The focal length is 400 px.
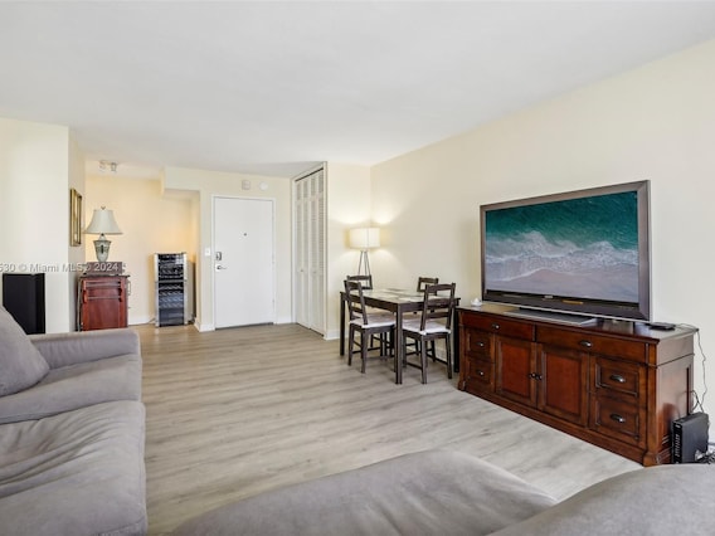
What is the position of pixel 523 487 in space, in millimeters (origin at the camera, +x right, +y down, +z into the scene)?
(467, 620, 1128)

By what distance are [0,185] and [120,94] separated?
1.63 meters

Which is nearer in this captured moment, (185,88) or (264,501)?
(264,501)

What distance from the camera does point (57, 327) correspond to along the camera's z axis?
4.03m

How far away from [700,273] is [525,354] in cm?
114

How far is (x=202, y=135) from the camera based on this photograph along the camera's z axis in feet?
13.8

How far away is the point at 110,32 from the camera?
7.46 ft

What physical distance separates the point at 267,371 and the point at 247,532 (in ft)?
10.3

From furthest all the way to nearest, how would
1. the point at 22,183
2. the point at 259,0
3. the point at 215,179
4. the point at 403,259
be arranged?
the point at 215,179, the point at 403,259, the point at 22,183, the point at 259,0

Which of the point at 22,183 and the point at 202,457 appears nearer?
the point at 202,457

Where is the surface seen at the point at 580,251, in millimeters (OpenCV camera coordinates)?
(1502, -114, 2686)

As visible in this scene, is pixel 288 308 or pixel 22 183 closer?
pixel 22 183

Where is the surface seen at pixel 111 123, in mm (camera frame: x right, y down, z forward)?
(-2347, -1374, 3839)

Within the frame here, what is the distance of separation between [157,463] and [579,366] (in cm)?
258

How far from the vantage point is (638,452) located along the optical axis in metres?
2.24

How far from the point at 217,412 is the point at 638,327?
114 inches

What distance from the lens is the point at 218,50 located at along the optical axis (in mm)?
2468

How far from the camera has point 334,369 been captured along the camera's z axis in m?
4.07

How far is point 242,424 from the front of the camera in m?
2.76

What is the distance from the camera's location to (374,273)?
18.4ft

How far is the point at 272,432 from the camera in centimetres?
264

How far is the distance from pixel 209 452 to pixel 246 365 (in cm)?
187

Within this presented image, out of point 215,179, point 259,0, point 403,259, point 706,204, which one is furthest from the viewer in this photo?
point 215,179
